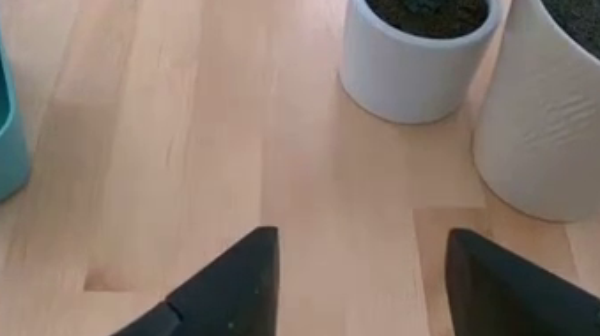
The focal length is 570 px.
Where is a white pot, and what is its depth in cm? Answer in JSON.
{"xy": [406, 71], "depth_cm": 35.4}
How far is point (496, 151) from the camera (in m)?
0.343
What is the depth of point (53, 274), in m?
0.311
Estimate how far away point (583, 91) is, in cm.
25.8
